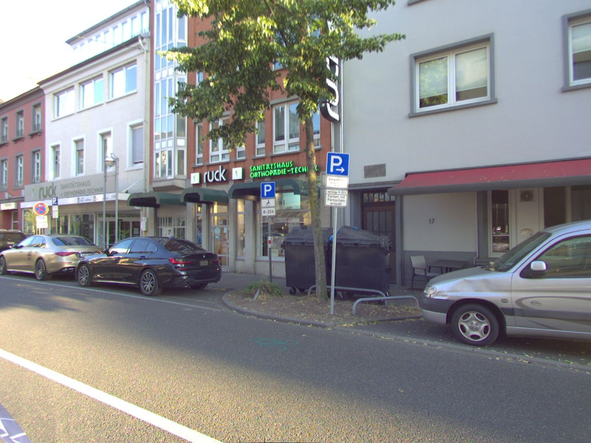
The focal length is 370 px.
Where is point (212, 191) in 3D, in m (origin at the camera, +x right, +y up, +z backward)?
(-2.93, 1.03, -12.91)

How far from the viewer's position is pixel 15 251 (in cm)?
1280

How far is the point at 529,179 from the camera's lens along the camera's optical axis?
708 cm

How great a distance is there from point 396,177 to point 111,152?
1383cm

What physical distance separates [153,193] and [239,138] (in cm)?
948

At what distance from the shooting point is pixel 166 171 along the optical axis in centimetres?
1468

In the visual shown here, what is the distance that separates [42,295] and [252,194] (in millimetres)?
6516

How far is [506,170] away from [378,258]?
356cm

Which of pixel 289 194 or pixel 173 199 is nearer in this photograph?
pixel 289 194

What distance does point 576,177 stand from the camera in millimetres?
6741

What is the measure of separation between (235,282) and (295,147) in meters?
4.74

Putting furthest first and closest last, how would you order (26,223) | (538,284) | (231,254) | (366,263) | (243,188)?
(26,223) > (231,254) > (243,188) > (366,263) > (538,284)

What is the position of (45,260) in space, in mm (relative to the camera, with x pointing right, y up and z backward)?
(-8023, -1210, -11488)

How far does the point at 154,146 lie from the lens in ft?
49.5

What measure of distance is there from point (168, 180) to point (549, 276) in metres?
13.0

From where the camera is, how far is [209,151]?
14110 millimetres

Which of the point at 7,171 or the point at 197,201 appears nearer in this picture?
the point at 197,201

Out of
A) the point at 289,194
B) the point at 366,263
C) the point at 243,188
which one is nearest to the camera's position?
the point at 366,263

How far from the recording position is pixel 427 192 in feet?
26.3

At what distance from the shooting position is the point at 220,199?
42.8 ft

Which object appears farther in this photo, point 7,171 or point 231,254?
point 7,171

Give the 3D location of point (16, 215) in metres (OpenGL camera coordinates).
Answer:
(-21.21, 0.43, -27.14)

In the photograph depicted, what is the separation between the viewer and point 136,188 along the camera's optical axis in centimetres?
1634
